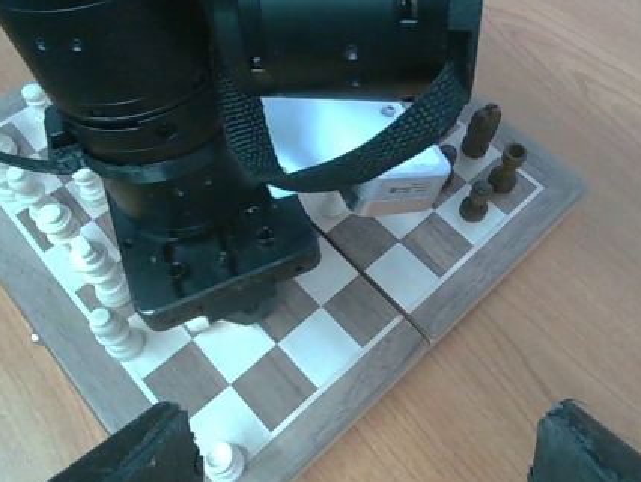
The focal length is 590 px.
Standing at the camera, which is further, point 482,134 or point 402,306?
point 482,134

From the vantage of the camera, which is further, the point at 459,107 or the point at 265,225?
the point at 265,225

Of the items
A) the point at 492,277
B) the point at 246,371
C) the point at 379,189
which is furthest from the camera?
the point at 492,277

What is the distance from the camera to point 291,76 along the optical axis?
14.0cm

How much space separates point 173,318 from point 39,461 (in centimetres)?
15.3

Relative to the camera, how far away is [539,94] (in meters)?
0.413

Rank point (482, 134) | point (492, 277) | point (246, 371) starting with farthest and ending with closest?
point (482, 134) > point (492, 277) > point (246, 371)

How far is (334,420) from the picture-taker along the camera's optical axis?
0.924 feet

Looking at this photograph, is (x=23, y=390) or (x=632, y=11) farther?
(x=632, y=11)

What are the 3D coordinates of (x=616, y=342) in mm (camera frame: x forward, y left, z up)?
(326, -169, -58)

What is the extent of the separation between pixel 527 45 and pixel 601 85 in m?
0.062

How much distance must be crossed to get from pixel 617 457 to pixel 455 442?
0.248 m

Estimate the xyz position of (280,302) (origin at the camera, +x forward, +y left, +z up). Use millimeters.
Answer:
(310, 20, -32)

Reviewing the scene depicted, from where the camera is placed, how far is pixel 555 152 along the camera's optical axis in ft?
1.274

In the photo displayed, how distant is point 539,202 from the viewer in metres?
0.341

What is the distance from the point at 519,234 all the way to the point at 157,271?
21.2 centimetres

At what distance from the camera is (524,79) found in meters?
0.419

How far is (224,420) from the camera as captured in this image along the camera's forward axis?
0.925 ft

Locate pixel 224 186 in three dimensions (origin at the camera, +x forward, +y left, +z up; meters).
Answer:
(0.197, 0.031, 0.018)

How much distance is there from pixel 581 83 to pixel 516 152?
5.49 inches

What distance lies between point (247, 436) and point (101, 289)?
0.338ft

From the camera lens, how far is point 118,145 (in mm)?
172

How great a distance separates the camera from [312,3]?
12.5 centimetres
